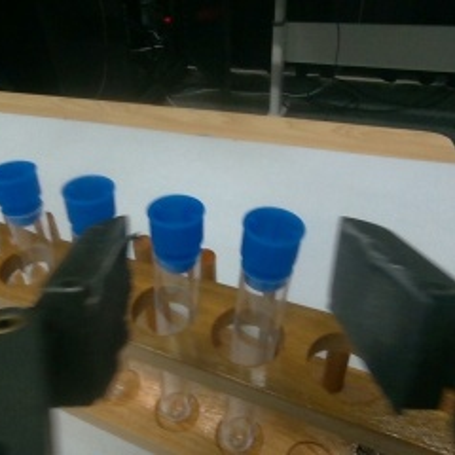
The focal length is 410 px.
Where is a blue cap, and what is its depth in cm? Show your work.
Location: (175, 213)
Endpoints: (176, 196), (176, 272)
Apparent size = 272 - 196 = 76 px
Real size ≈ 2.2 cm
Depth = focal length · real size / apparent size = 410 · 2.2 / 76 = 11.9 cm
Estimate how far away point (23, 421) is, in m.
0.05
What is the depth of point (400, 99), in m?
1.82
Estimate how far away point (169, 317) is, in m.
0.13
